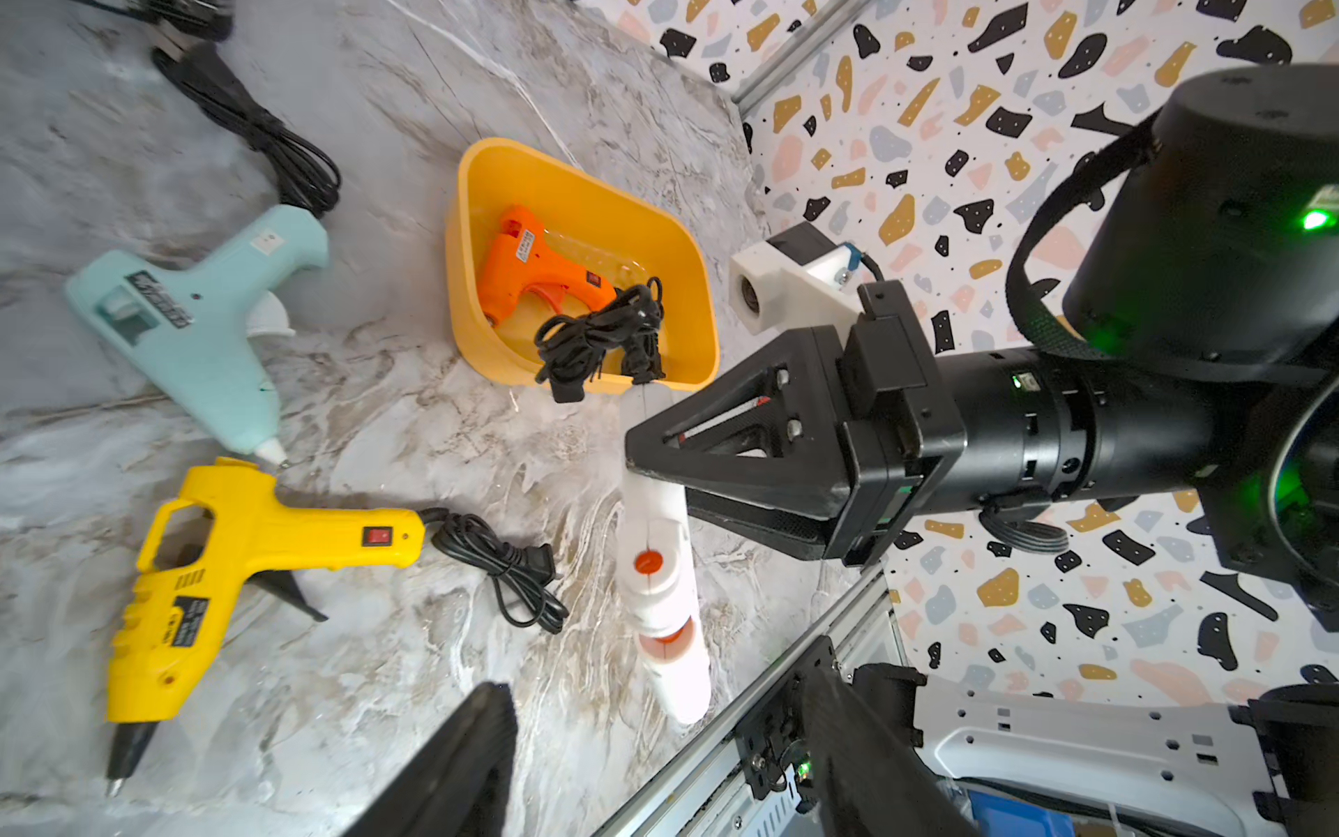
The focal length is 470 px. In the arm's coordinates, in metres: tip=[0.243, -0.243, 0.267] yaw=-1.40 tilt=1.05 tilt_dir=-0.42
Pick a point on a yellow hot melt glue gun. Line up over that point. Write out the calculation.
Yellow hot melt glue gun: pixel (267, 538)
Going straight down, the gripper lands at: (355, 644)
Error right in the image: about -0.052 m
Error up in the image: about 0.049 m
Image right, in the arm's axes = (cos(yaw), sin(yaw)) = (cos(-1.40), sin(-1.40)) = (0.170, -0.985)
Image up, in the arm's axes = (-sin(yaw), cos(yaw)) = (0.985, 0.170)
Move = error right * image right + error up * image up = -0.052 * (0.170, -0.985) + 0.049 * (0.985, 0.170) = (0.039, 0.060) m
Target = tip + move = (0.243, -0.243) + (0.039, 0.060) = (0.282, -0.183) m
Distance to move = sqrt(0.039^2 + 0.060^2) = 0.072 m
Already lined up (within 0.02 m)? 0.072 >= 0.02, so no
